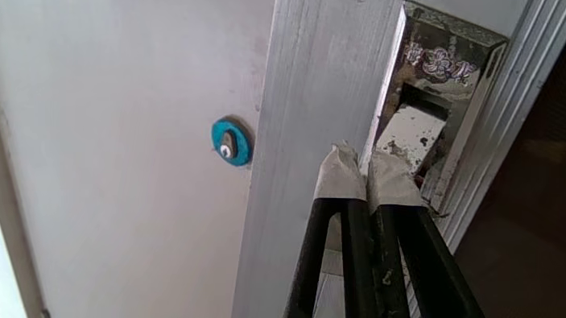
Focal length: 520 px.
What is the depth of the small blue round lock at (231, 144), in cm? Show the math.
Actual size ≈ 5.0 cm
Edges: (223, 117), (238, 165)
Size in pixels = √((238 - 223)² + (165 - 117)²) = 50 px
Distance from the camera = focal length · actual size / size in pixels = 520 · 5.0 / 50 = 52.0 cm
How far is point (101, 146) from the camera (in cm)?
67.7
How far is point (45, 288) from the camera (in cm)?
104.3
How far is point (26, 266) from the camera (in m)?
1.036
